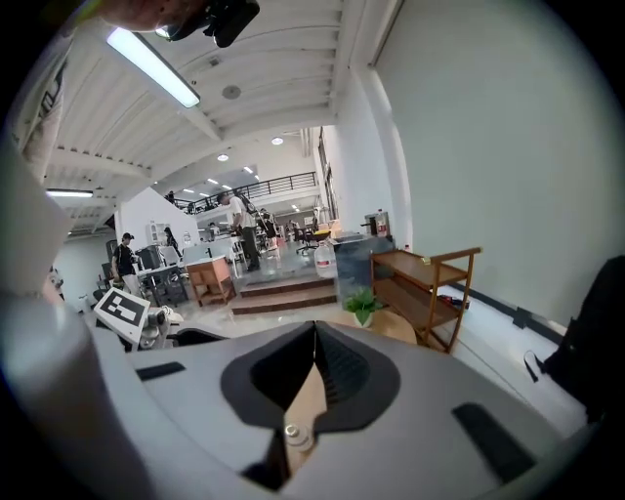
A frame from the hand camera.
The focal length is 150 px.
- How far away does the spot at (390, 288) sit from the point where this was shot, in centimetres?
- 104 centimetres
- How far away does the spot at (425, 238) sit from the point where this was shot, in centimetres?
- 101 centimetres
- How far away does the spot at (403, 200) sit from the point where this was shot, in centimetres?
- 111 centimetres
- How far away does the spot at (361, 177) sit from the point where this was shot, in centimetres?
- 167 centimetres
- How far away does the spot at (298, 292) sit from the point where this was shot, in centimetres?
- 209 centimetres
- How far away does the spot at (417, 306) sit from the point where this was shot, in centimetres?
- 75 centimetres
